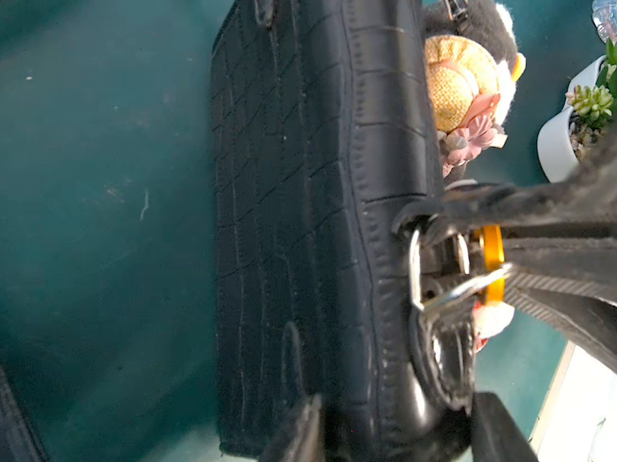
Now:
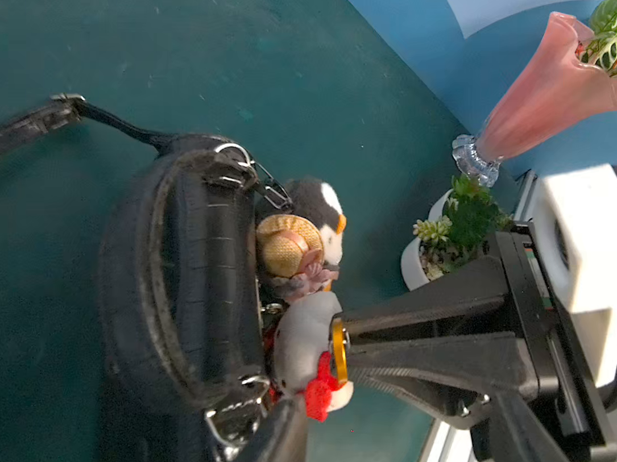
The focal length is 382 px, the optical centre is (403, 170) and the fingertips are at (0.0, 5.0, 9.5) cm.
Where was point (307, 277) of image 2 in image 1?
[469, 135]
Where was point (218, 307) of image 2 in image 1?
[402, 135]
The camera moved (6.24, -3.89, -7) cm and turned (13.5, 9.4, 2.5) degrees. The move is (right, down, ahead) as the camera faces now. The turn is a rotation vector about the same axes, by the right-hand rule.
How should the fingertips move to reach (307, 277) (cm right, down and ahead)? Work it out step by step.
In image 1: (469, 135)
Lens distortion: small
Without the rotation = (469, 135) rotated by (-13.5, -9.4, -2.5) degrees = (406, 224)
Parallax in x = 406 - 307 = 99 px
Pixels from centre = 406 - 403 = 3 px
Depth = (focal length * move right - pixels from centre * move ahead) / parallax = (382 * 6.24 - 3 * (-7)) / 99 = (2383.68 - (-21)) / 99 = 2404.68 / 99 = 24.3 cm
Right of the camera ~ -6.1 cm
Down from the camera ~ 6.3 cm
Offset = (right, down, depth) - fingertips = (-6.1, 6.3, 24.3) - (0.0, 5.0, 9.5) = (-6.1, 1.3, 14.8) cm
Between the fingers? no
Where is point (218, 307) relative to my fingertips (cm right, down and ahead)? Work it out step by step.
In image 1: (402, 135)
Lens distortion: small
Without the rotation = (402, 135) rotated by (-13.5, -9.4, -2.5) degrees = (339, 227)
Parallax in x = 339 - 218 = 121 px
Pixels from centre = 339 - 403 = -64 px
Depth = (focal length * move right - pixels from centre * move ahead) / parallax = (382 * 6.24 - (-64) * (-7)) / 121 = (2383.68 - 448) / 121 = 1935.68 / 121 = 16.0 cm
Right of the camera ~ -7.7 cm
Down from the camera ~ 5.3 cm
Offset = (right, down, depth) - fingertips = (-7.7, 5.3, 16.0) - (0.0, 5.0, 9.5) = (-7.7, 0.3, 6.5) cm
Between the fingers? no
